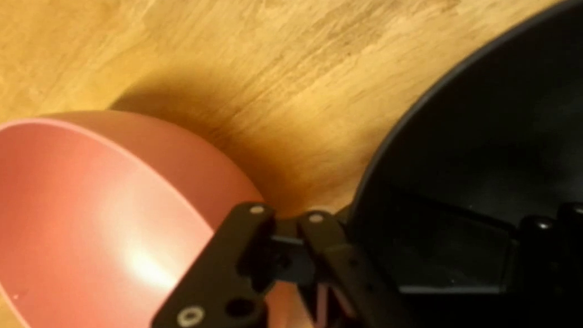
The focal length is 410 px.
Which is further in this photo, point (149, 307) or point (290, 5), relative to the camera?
point (149, 307)

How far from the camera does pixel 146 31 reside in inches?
8.19

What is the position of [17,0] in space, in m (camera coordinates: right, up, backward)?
(-0.154, 0.092, -0.238)

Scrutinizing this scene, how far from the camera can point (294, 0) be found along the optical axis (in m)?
0.170

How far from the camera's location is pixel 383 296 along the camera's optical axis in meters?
0.084

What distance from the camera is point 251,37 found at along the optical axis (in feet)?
0.606

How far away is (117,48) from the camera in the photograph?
0.221 meters

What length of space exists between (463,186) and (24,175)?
205 mm

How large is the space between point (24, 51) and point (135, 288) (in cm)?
15.7

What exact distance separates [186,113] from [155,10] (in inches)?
2.05

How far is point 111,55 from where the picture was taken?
225 mm

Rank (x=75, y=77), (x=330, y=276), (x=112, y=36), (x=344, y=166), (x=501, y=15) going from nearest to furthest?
(x=330, y=276)
(x=501, y=15)
(x=344, y=166)
(x=112, y=36)
(x=75, y=77)

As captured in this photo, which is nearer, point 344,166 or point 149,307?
point 344,166

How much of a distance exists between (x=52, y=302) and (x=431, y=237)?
0.705ft

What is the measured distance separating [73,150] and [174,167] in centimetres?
8.9

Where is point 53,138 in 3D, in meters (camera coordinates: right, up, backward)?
(-0.114, 0.013, -0.204)

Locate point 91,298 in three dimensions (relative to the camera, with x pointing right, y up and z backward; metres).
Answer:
(-0.116, -0.078, -0.248)

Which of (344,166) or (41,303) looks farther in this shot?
(41,303)

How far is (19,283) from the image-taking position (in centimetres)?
22.6

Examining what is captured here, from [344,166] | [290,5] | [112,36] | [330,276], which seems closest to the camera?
[330,276]

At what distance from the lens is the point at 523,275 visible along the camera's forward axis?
92mm

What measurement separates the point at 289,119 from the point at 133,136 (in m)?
0.069

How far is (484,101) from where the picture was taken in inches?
5.20
